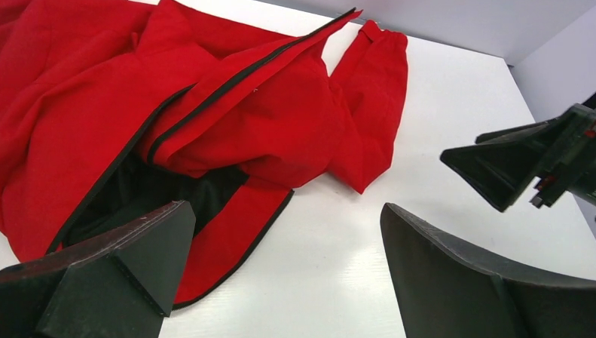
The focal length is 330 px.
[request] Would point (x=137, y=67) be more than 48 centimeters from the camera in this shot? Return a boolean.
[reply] false
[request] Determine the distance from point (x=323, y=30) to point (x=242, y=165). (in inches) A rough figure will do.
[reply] Straight line: 8 inches.
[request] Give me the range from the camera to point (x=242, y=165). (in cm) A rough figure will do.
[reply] Estimated at 44 centimeters.
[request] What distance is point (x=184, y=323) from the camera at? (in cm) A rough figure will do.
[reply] That's 35 centimeters.
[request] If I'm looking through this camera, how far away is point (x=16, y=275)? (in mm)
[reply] It's roughly 65 millimeters from the lens.
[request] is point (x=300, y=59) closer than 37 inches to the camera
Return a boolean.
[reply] true
